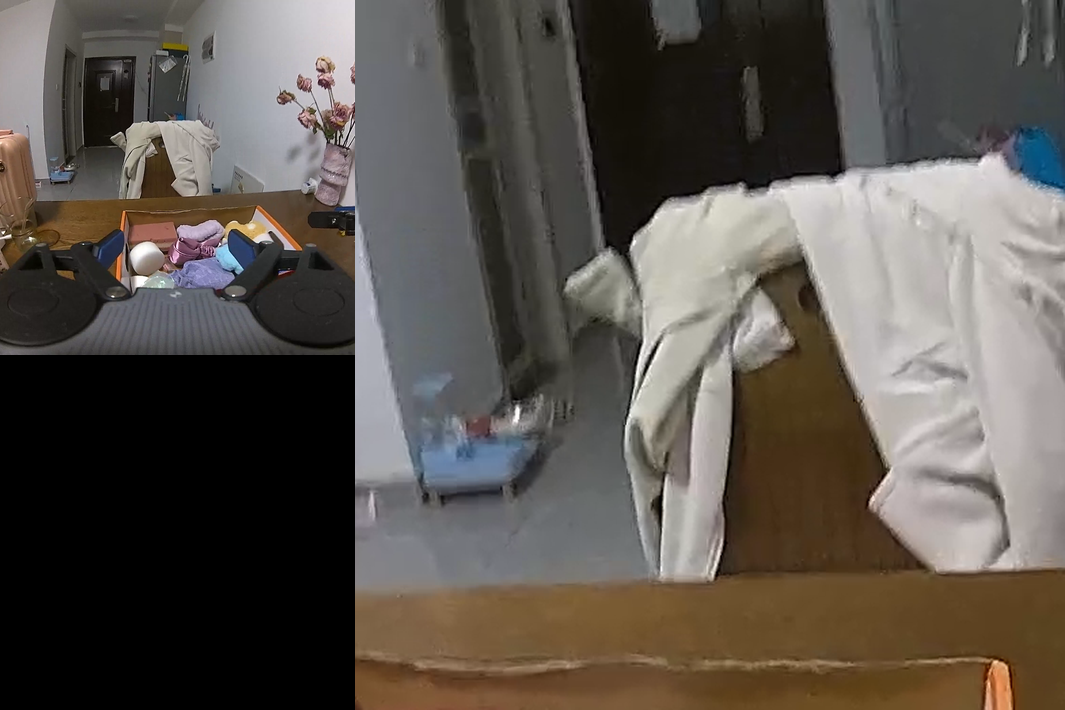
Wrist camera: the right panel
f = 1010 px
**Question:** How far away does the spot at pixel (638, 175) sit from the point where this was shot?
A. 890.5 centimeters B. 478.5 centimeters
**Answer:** B

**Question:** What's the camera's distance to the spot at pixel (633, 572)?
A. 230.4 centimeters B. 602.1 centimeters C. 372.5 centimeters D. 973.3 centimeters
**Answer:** A

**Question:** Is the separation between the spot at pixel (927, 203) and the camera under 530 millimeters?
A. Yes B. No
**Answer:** B

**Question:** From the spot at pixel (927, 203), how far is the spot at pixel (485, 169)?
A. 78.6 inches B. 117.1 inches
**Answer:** B

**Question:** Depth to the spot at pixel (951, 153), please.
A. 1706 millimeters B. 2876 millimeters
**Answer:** B

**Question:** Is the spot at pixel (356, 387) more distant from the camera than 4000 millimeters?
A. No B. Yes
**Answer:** A

